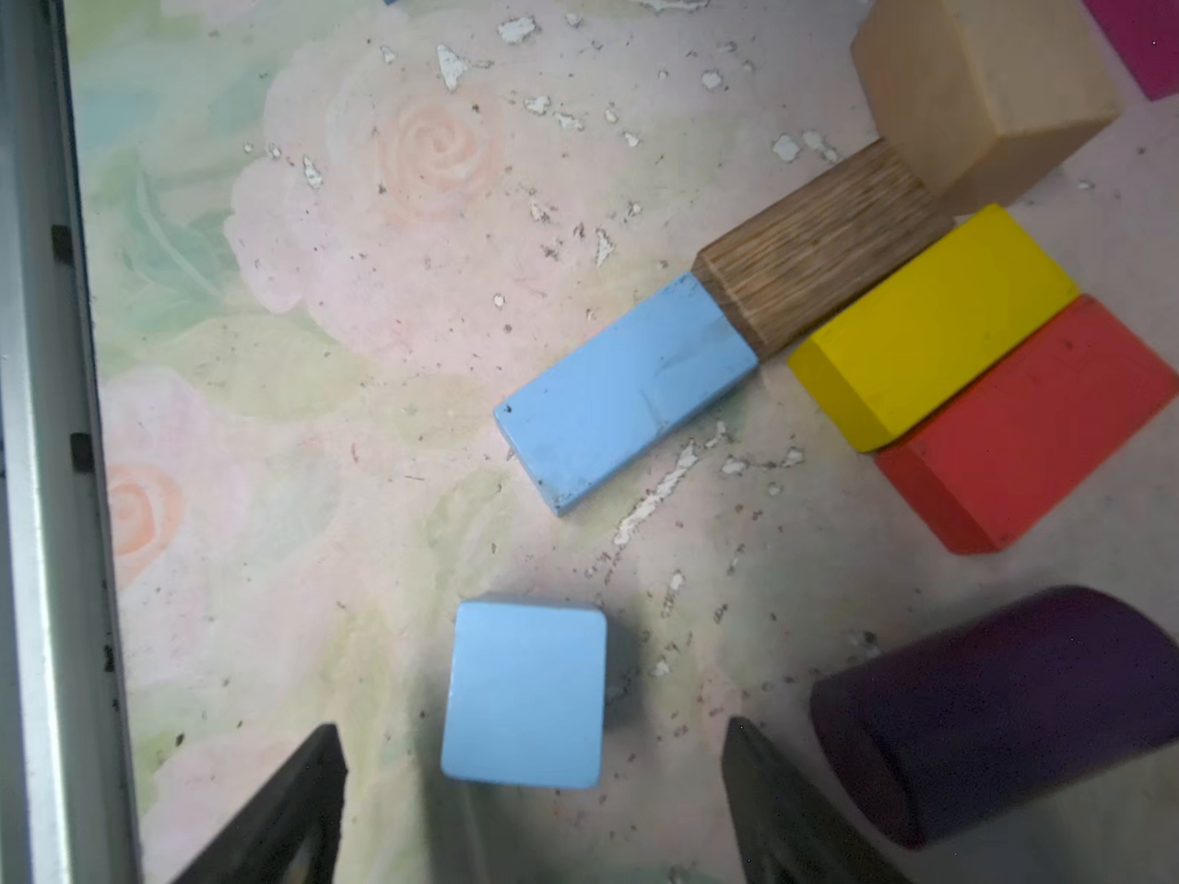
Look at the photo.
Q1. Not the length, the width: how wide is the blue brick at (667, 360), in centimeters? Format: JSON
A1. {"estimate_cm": 2.8}

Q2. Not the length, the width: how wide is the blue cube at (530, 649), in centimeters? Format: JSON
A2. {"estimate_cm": 2.9}

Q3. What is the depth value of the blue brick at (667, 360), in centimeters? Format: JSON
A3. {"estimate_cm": 12.0}

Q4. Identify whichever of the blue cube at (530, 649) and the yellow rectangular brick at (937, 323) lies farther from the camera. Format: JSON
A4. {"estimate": "yellow rectangular brick"}

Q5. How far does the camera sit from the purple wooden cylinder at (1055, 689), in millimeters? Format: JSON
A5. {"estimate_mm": 94}

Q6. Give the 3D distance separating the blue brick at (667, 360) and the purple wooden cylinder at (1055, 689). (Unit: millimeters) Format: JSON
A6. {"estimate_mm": 94}

